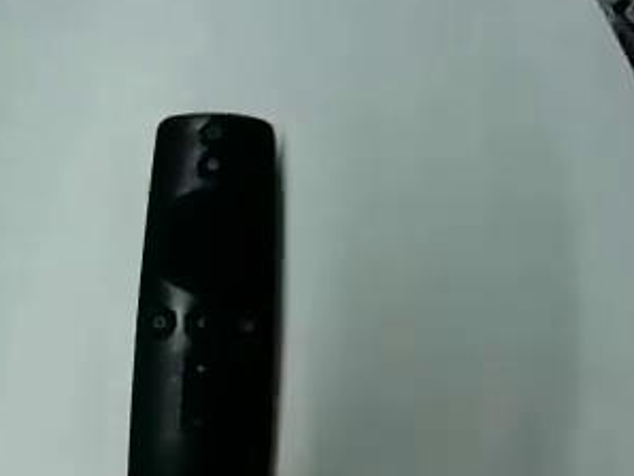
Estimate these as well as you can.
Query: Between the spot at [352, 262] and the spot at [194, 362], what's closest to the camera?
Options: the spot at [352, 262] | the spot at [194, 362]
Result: the spot at [194, 362]
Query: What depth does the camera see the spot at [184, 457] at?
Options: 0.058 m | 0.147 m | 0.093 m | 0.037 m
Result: 0.093 m
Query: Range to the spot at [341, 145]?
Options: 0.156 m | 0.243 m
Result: 0.156 m
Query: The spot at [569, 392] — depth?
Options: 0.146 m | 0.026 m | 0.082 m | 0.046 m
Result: 0.146 m
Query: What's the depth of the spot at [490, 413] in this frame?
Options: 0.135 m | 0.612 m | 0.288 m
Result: 0.135 m
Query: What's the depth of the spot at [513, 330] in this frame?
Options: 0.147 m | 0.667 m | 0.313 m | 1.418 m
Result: 0.147 m
